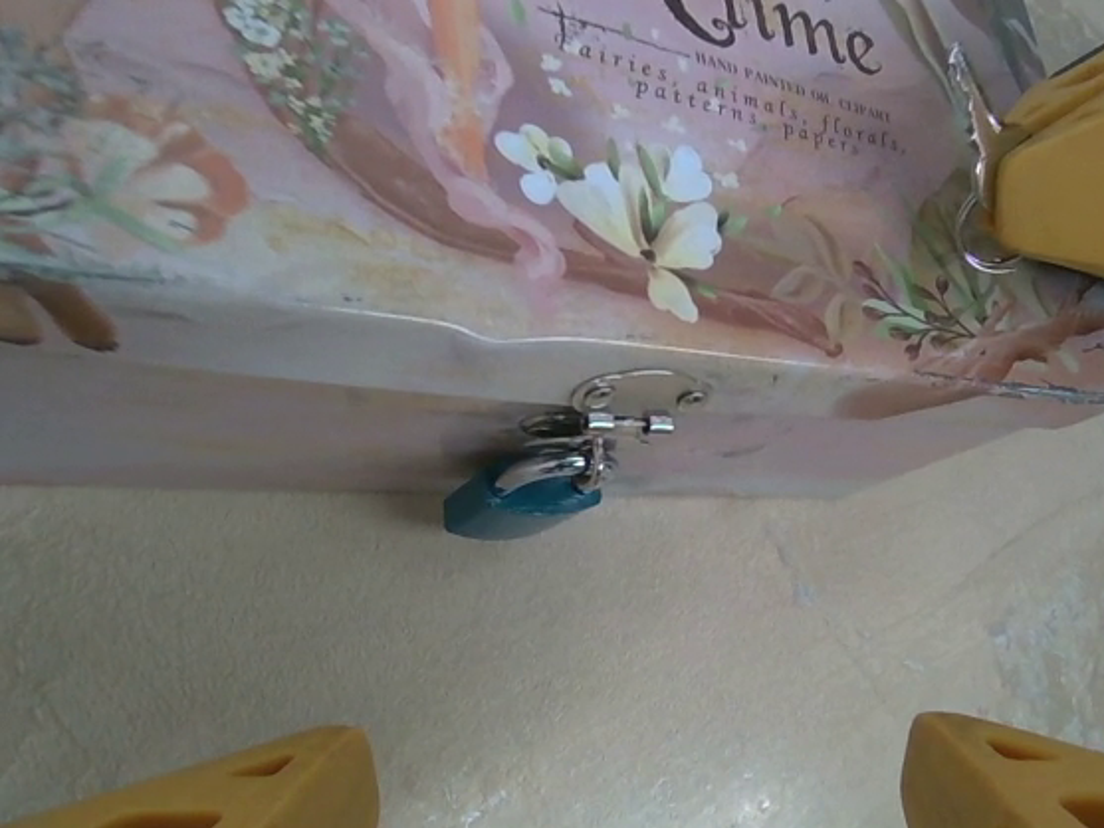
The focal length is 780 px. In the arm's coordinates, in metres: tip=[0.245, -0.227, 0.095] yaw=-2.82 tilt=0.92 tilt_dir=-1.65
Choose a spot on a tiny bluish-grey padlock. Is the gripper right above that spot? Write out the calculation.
Tiny bluish-grey padlock: pixel (522, 496)
Going straight down, the gripper lands at: (452, 757)
Gap right in the image ≈ -0.002 m
Gap up in the image ≈ 0.046 m
Image right, in the arm's axes = (cos(yaw), sin(yaw)) = (cos(-2.82), sin(-2.82)) = (-0.949, -0.316)
Image up, in the arm's axes = (-sin(yaw), cos(yaw)) = (0.316, -0.949)
Move = gap right * image right + gap up * image up = -0.002 * (-0.949, -0.316) + 0.046 * (0.316, -0.949) = (0.016, -0.043) m
New position = tip + move = (0.245, -0.227) + (0.016, -0.043) = (0.261, -0.270) m
Length of the move = sqrt(0.016^2 + (-0.043)^2) = 0.046 m
Lined up (within 0.02 m)? 0.046 >= 0.02, so no
